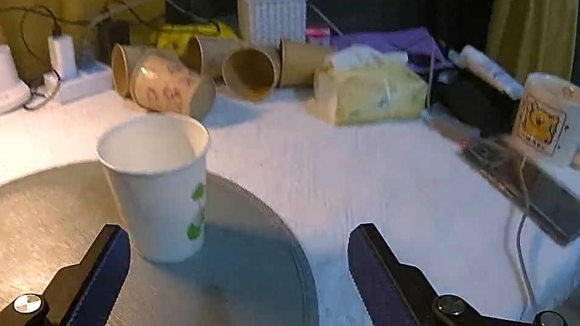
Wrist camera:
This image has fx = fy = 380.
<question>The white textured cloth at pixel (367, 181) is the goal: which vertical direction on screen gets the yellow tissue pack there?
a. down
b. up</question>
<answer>a. down</answer>
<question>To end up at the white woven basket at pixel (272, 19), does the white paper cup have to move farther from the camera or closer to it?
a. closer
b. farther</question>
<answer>b. farther</answer>
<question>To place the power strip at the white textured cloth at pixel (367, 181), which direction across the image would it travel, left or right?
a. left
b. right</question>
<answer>b. right</answer>
